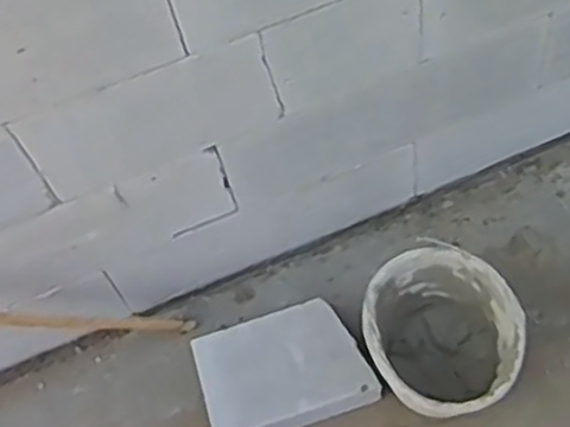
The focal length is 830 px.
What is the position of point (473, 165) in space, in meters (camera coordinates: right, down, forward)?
(0.392, -0.100, 1.705)

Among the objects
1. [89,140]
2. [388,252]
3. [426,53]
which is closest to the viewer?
[89,140]

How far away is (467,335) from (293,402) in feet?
1.158

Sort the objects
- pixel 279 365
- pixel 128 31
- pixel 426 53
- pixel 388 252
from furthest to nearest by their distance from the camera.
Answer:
pixel 388 252
pixel 279 365
pixel 426 53
pixel 128 31

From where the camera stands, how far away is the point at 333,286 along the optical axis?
1.684 meters

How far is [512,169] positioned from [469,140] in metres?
0.191

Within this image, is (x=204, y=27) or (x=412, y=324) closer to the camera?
(x=204, y=27)

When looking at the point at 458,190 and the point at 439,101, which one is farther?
the point at 458,190

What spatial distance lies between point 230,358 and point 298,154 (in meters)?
0.403

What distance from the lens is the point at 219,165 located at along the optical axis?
54.32 inches

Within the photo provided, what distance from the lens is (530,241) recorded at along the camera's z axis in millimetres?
1644

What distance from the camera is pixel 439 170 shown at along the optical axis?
1.660 metres

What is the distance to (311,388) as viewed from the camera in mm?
1467

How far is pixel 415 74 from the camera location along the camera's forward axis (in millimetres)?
1367

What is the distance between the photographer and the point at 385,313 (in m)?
1.525

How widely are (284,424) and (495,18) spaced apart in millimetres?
788

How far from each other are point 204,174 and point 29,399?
1.967 ft

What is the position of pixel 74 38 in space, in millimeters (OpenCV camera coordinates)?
(-262, -219, 1063)

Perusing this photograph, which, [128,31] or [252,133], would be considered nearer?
[128,31]

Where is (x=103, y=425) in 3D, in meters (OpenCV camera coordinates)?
(-0.343, 0.403, 1.587)

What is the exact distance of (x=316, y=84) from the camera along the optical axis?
1300mm

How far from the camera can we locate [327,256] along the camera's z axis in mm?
1681

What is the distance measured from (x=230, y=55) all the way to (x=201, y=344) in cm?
60.0
